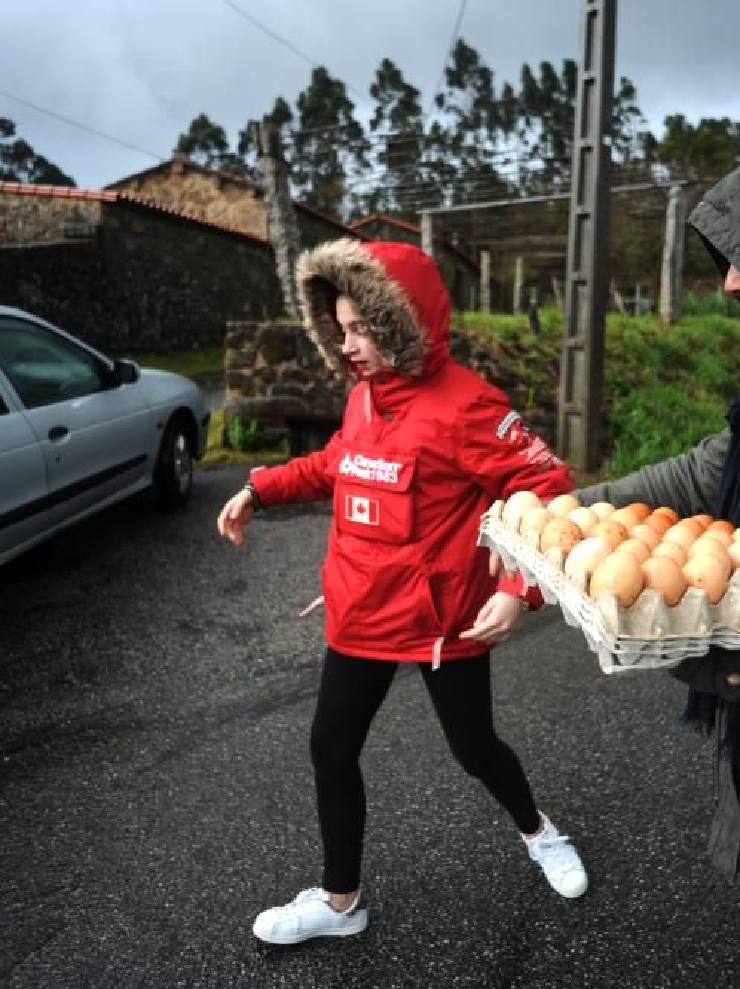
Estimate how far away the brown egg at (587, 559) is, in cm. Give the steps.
Edges: (599, 538), (571, 581)
Physical size ≈ 8.2 cm
Size in the image = sqrt((599 - 571)^2 + (581 - 538)^2) = 51 px
Focal length ≈ 830 px
Depth = focal length * physical size / size in the image = 830 * 8.2 / 51 = 133.5 cm
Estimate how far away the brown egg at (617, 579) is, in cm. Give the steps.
Edges: (619, 551), (619, 606)
Physical size ≈ 8.0 cm
Size in the image = 606 - 551 = 55 px
Depth = focal length * physical size / size in the image = 830 * 8.0 / 55 = 120.7 cm
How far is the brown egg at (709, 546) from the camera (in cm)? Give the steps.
Edges: (687, 550), (728, 554)
Physical size ≈ 6.5 cm
Size in the image = sqrt((728 - 687)^2 + (554 - 550)^2) = 41 px
Depth = focal length * physical size / size in the image = 830 * 6.5 / 41 = 131.6 cm
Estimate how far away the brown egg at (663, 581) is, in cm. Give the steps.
Edges: (645, 561), (684, 594)
Physical size ≈ 7.5 cm
Size in the image = sqrt((684 - 645)^2 + (594 - 561)^2) = 51 px
Depth = focal length * physical size / size in the image = 830 * 7.5 / 51 = 122.1 cm
